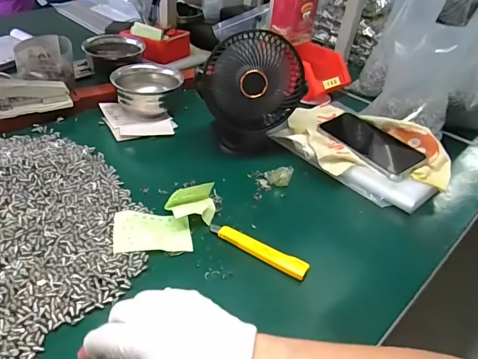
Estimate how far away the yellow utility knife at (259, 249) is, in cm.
46.8
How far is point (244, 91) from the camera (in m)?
0.568
